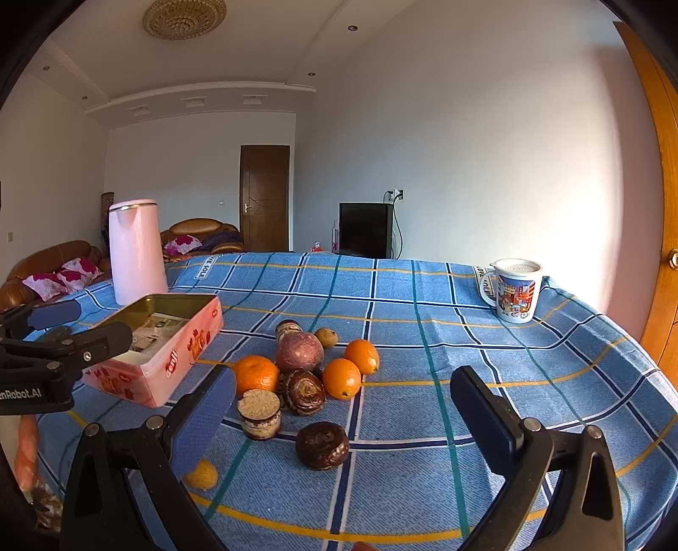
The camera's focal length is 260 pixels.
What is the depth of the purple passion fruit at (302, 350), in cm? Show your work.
True span ≈ 4.7 cm
Edge pixels: (275, 353), (323, 349)
Apparent span = √((323 - 275)² + (353 - 349)²) = 48 px
Distance = focal length · true span / apparent span = 260 · 4.7 / 48 = 25.5 cm
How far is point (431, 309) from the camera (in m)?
0.435
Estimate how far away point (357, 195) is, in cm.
233.9
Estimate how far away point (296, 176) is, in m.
4.093
